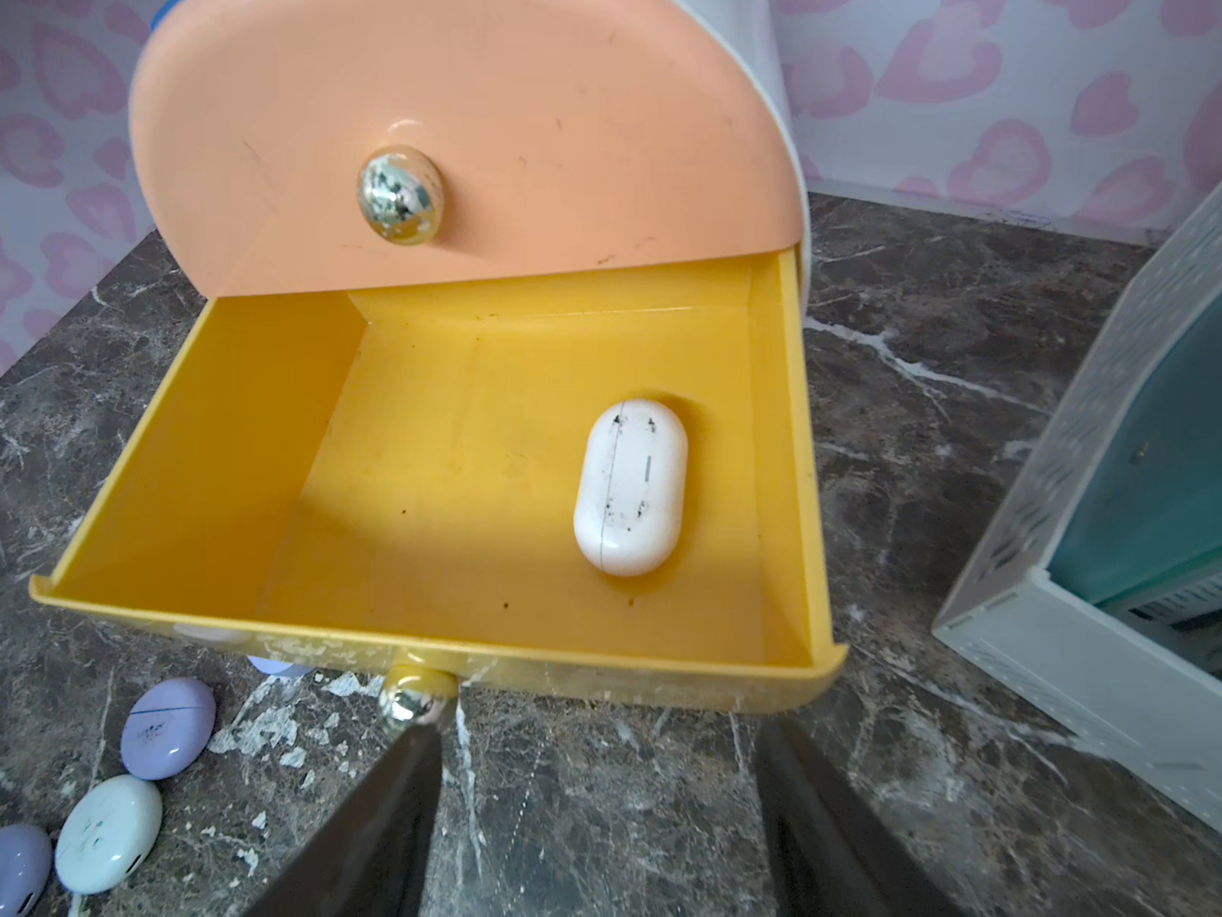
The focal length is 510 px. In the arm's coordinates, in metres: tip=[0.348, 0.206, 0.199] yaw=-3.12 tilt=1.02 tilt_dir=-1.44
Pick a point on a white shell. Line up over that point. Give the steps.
White shell: pixel (111, 829)
Where the gripper would land: (660, 781)
Gap right in the picture ≈ -0.287 m
Gap up in the picture ≈ -0.023 m
Picture right, in the arm's axes = (cos(yaw), sin(yaw)) = (cos(-3.12), sin(-3.12)) = (-1.000, -0.022)
Picture up, in the arm's axes = (-sin(yaw), cos(yaw)) = (0.022, -1.000)
Move = gap right × picture right + gap up × picture up = -0.287 × (-1.000, -0.022) + (-0.023) × (0.022, -1.000) = (0.286, 0.029) m
New position = tip + move = (0.348, 0.206) + (0.286, 0.029) = (0.634, 0.235) m
Distance to move = √(0.286² + 0.029²) = 0.287 m
Lined up already (within 0.02 m)? 0.287 ≥ 0.02, so no
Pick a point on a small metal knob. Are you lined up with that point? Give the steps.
Small metal knob: pixel (401, 186)
Where the gripper would land: (660, 781)
Gap right in the picture ≈ -0.045 m
Gap up in the picture ≈ 0.120 m
Picture right, in the arm's axes = (cos(yaw), sin(yaw)) = (cos(-3.12), sin(-3.12)) = (-1.000, -0.022)
Picture up, in the arm's axes = (-sin(yaw), cos(yaw)) = (0.022, -1.000)
Move = gap right × picture right + gap up × picture up = -0.045 × (-1.000, -0.022) + 0.120 × (0.022, -1.000) = (0.048, -0.119) m
New position = tip + move = (0.348, 0.206) + (0.048, -0.119) = (0.396, 0.087) m
Distance to move = √(0.048² + (-0.119)²) = 0.128 m
Lined up (within 0.02 m)? 0.128 ≥ 0.02, so no
